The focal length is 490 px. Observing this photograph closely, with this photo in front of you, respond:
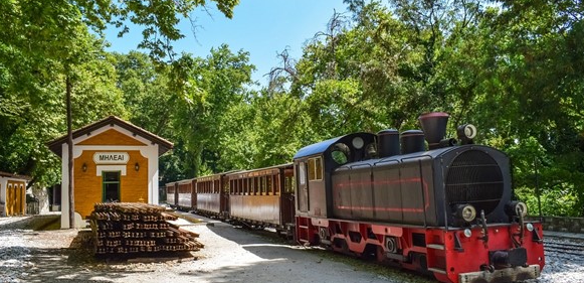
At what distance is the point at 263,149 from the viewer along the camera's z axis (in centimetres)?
3169

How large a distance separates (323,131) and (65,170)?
529 inches

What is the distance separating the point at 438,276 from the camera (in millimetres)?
8586

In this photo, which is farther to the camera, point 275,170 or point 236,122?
point 236,122

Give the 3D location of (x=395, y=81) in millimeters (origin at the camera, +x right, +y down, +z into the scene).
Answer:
(5030, -2930, 23774)

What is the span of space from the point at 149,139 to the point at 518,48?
15.3 m

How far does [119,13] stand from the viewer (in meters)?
12.5

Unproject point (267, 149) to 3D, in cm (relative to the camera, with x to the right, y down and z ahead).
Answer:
(-153, 51, 3108)

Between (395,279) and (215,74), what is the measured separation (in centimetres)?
4378

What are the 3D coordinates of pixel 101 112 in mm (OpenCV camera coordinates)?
(-11999, -1831, 30724)

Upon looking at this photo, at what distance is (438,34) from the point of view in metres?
26.6

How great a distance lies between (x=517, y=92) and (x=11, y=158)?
3326cm

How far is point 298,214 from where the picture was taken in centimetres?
1489

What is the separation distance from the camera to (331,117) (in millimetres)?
26785

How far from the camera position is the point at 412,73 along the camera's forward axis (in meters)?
25.9

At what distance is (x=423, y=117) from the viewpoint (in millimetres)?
10261

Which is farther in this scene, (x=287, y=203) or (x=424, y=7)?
(x=424, y=7)

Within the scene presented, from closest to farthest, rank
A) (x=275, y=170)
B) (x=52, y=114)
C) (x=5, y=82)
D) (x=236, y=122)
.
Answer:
(x=275, y=170) → (x=5, y=82) → (x=52, y=114) → (x=236, y=122)

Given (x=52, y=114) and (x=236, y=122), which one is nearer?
(x=52, y=114)

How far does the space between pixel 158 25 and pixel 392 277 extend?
7712 millimetres

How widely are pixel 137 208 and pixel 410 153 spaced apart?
7.08 metres

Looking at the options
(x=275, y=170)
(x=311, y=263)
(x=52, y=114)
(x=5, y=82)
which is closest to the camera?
(x=311, y=263)

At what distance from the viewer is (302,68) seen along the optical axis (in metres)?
30.1
